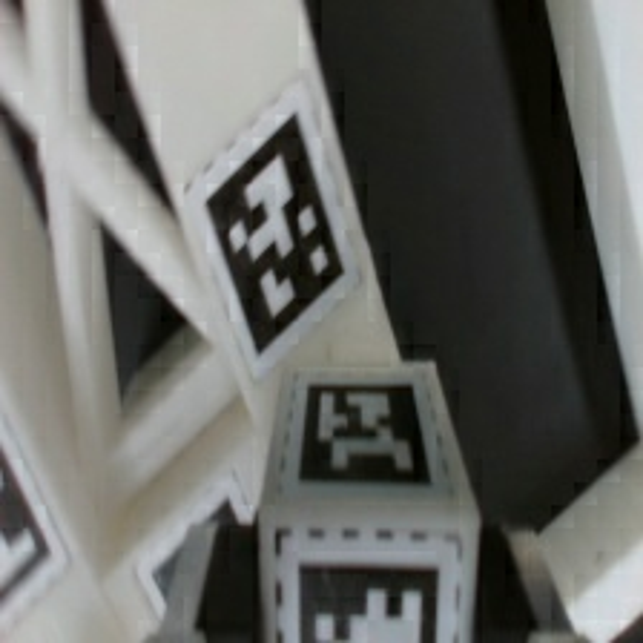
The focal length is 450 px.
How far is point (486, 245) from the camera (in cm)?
19.5
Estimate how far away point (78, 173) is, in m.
0.117
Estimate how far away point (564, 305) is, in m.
0.201
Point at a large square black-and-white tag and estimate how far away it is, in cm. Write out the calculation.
Location: (268, 213)
Opposite edges: (207, 255), (340, 209)
Apparent size = sqrt((340 - 207)^2 + (255 - 209)^2) = 141 px
Actual size ≈ 3.4 cm
Depth = focal length * actual size / apparent size = 450 * 3.4 / 141 = 10.9 cm
